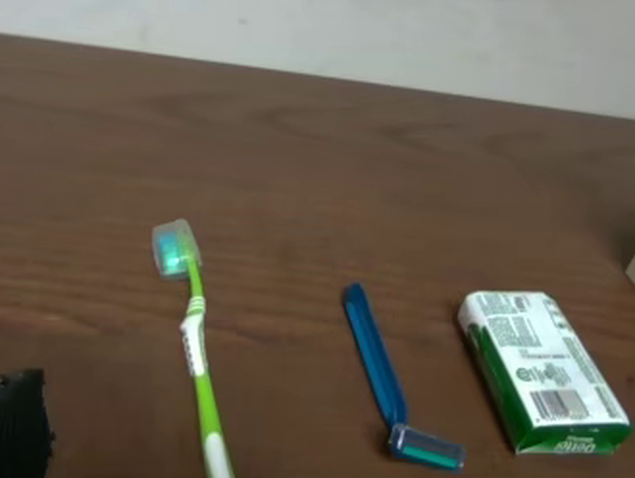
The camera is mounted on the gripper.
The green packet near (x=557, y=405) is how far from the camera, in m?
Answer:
0.29 metres
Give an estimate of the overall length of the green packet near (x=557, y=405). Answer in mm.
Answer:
86 millimetres
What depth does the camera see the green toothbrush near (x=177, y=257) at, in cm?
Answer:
34 centimetres
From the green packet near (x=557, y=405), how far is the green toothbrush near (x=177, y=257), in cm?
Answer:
21 centimetres
